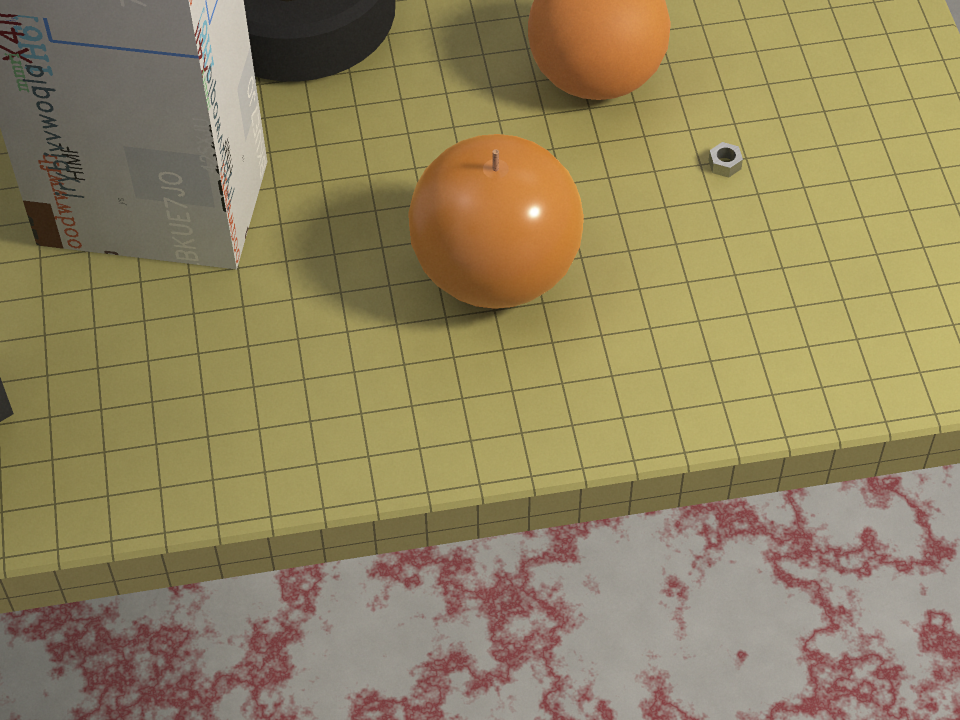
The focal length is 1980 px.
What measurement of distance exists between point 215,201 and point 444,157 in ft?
0.305

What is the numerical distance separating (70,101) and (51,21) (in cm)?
4.3

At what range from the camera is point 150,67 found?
73.0 centimetres

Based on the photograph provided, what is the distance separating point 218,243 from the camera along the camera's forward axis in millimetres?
813

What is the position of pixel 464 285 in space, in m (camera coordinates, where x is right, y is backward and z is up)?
(-0.006, -0.780, 0.029)

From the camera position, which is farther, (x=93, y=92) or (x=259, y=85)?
(x=259, y=85)

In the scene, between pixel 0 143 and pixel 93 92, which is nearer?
pixel 93 92

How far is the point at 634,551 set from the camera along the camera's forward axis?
5.639 feet

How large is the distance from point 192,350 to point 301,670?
0.894 m

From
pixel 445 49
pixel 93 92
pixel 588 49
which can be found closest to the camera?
pixel 93 92

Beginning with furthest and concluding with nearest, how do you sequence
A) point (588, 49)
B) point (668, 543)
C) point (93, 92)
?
1. point (668, 543)
2. point (588, 49)
3. point (93, 92)

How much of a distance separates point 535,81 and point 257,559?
259 mm

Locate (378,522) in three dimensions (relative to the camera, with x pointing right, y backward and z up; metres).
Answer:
(-0.039, -0.760, -0.062)

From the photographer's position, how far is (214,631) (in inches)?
66.07

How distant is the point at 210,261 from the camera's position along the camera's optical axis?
2.703ft

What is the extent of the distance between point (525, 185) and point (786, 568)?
39.42 inches

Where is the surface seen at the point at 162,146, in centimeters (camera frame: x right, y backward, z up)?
(-12.3, -76.7, 8.3)

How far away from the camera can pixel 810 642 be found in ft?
5.470

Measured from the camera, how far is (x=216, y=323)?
0.811 metres

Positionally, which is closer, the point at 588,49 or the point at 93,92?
the point at 93,92

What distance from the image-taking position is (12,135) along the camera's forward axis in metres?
0.776

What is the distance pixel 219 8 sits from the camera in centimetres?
74.3

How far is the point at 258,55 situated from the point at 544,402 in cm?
21.2
